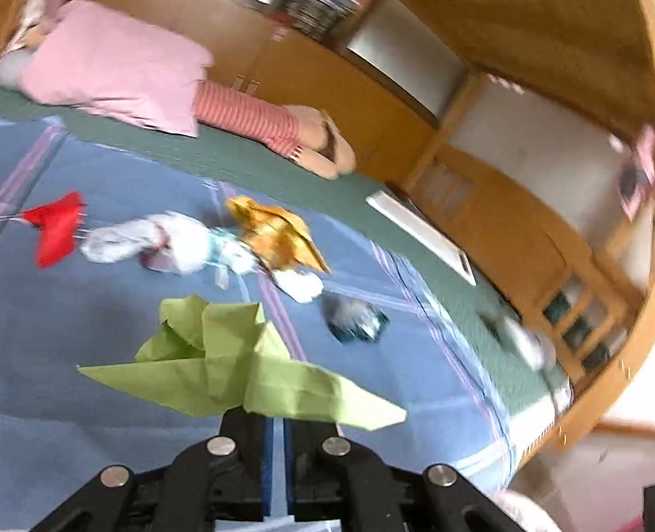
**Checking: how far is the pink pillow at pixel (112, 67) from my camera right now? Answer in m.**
0.596 m.

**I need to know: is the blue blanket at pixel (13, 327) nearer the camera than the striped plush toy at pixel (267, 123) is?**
Yes.

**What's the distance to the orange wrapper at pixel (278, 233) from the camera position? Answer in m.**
0.375 m.

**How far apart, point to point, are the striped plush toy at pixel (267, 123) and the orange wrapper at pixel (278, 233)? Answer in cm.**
81.7 cm.

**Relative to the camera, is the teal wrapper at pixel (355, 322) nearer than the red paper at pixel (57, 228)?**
No.

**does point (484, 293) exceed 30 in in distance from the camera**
Yes.

